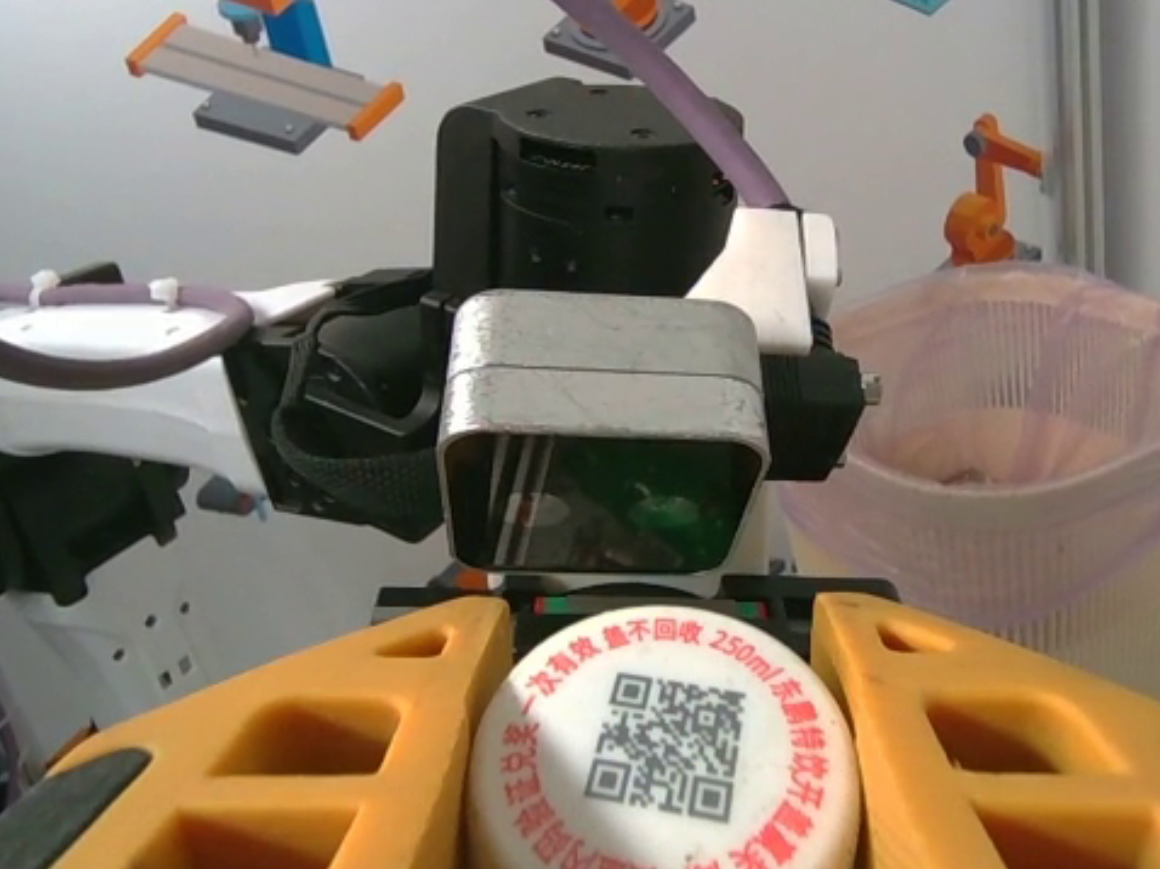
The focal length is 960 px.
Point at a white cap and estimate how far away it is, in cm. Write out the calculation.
Location: (663, 743)
Edges: (474, 741), (850, 741)
Span in pixels = 850 - 474 = 376 px
Physical span ≈ 2.6 cm
Depth = focal length * physical span / span in pixels = 960 * 2.6 / 376 = 6.6 cm
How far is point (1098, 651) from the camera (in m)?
0.47
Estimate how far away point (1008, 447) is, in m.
0.70
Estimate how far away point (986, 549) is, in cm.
44.3
